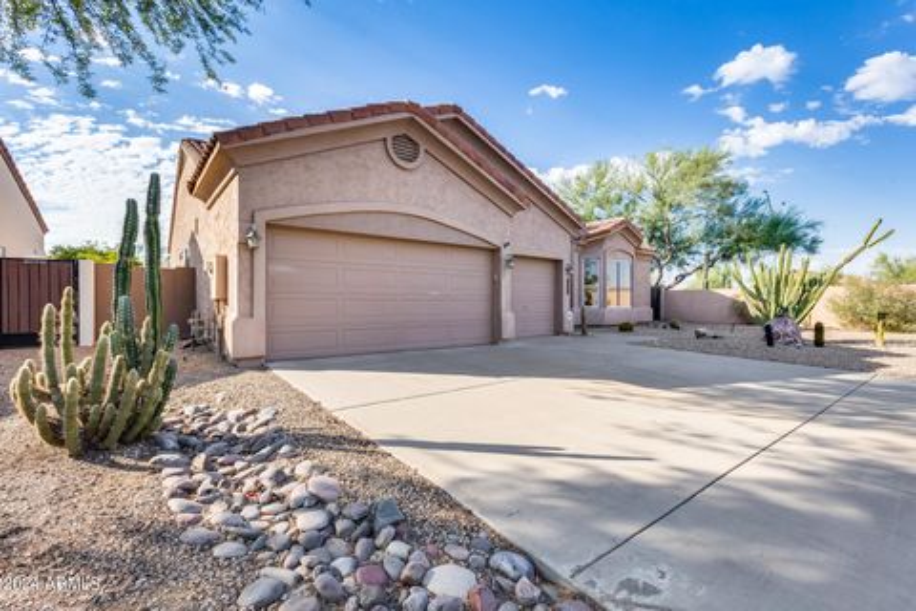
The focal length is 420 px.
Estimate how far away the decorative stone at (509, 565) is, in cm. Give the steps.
Opposite edges: (491, 554), (534, 576)
True size: about 24.1 cm
Size in the image = sqrt((534 - 491)^2 + (576 - 554)^2) = 48 px
Distance = focal length * true size / size in the image = 420 * 24.1 / 48 = 210.9 cm
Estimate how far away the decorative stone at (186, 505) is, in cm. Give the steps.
Opposite edges: (167, 505), (201, 504)
True size: about 21.6 cm
Size in the image = sqrt((201 - 167)^2 + (505 - 504)^2) = 34 px
Distance = focal length * true size / size in the image = 420 * 21.6 / 34 = 266.8 cm
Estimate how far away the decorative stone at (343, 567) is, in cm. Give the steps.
Opposite edges: (330, 564), (356, 564)
True size: about 13.3 cm
Size in the image = 356 - 330 = 26 px
Distance = focal length * true size / size in the image = 420 * 13.3 / 26 = 214.8 cm
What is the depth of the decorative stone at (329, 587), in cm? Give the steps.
Opposite edges: (314, 587), (344, 587)
True size: about 13.6 cm
Size in the image = 344 - 314 = 30 px
Distance = focal length * true size / size in the image = 420 * 13.6 / 30 = 190.4 cm
